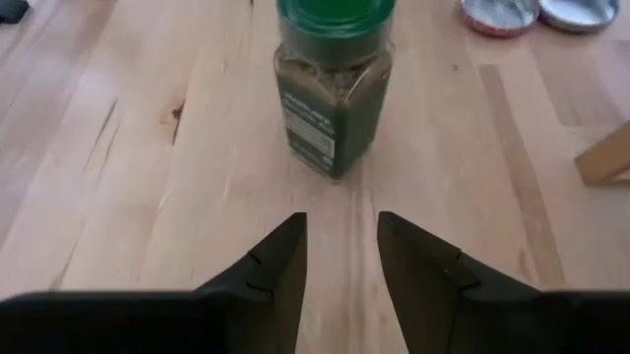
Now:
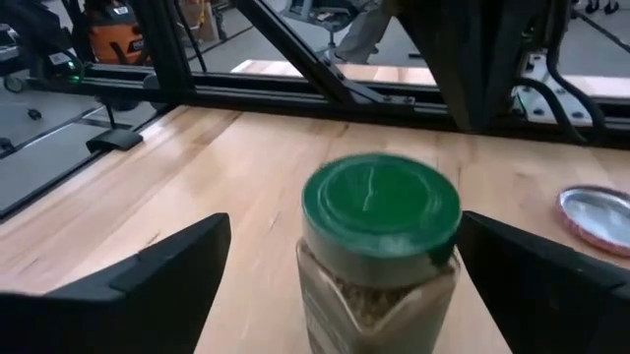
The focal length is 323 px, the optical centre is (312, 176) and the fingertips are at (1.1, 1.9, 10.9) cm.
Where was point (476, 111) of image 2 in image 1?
out of view
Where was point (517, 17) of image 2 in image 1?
out of view
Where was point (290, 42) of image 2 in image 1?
out of view
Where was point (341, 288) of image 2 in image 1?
[318, 77]
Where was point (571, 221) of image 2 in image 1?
[468, 16]
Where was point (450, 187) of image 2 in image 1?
out of view
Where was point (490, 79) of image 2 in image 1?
out of view
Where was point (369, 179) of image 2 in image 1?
out of view
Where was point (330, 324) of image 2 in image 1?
[311, 110]
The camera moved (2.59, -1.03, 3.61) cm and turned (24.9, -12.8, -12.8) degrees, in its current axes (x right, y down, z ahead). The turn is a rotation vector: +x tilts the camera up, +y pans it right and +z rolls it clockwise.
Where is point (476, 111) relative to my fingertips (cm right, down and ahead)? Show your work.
Match in image 1: out of view, so can't triangulate
Depth ~ 14.6 cm
Right of the camera = (x - centre x) * depth / focal length = (476 - 312) * 14.6 / 323 = 7.4 cm
Down from the camera = (y - centre y) * depth / focal length = (111 - 176) * 14.6 / 323 = -2.9 cm
Offset = (right, down, depth) - fingertips = (7.4, -2.9, 14.6) - (1.1, 1.9, 10.9) = (6.3, -4.8, 3.7) cm
Between the fingers? no
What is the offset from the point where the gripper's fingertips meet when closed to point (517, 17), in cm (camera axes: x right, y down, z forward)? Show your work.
Match in image 1: out of view, so can't triangulate
Depth ~ 13.7 cm
Right of the camera ~ 8.8 cm
Down from the camera ~ -6.9 cm
Offset = (right, down, depth) - fingertips = (8.8, -6.9, 13.7) - (1.1, 1.9, 10.9) = (7.7, -8.8, 2.8) cm
Between the fingers? no
